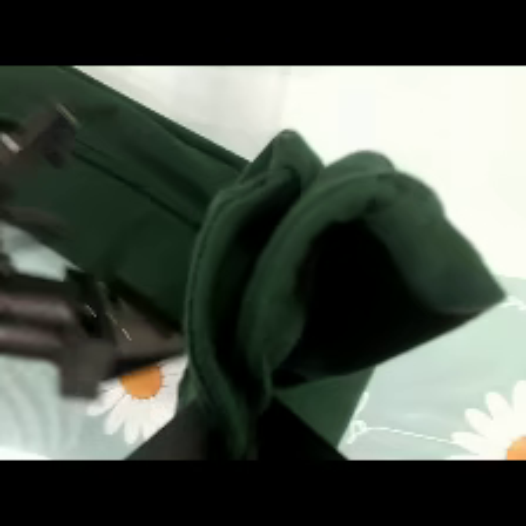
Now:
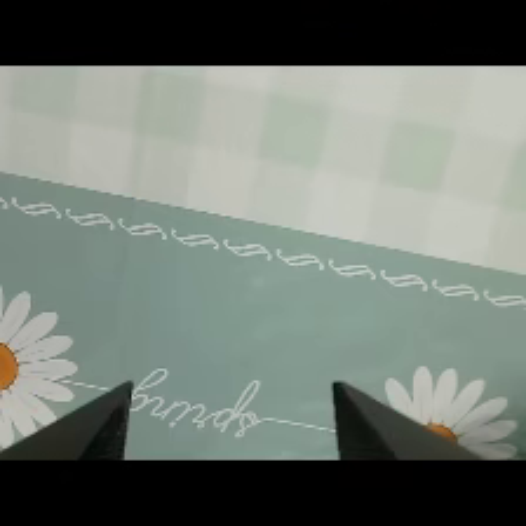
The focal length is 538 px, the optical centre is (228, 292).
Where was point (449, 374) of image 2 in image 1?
out of view
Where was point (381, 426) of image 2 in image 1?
on the gripper
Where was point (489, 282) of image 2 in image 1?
out of view
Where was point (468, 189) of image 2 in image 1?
out of view
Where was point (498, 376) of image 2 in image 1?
out of view
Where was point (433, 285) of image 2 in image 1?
out of view
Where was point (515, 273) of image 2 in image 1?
out of view
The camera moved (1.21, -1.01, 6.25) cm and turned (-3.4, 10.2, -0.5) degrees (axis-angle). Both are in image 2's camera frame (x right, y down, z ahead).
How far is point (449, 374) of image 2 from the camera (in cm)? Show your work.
In image 1: out of view, so can't triangulate
Depth by eye ≈ 37.4 cm
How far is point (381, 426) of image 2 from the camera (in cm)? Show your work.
In image 1: it moves with the camera, so can't triangulate
Depth by eye ≈ 15.3 cm
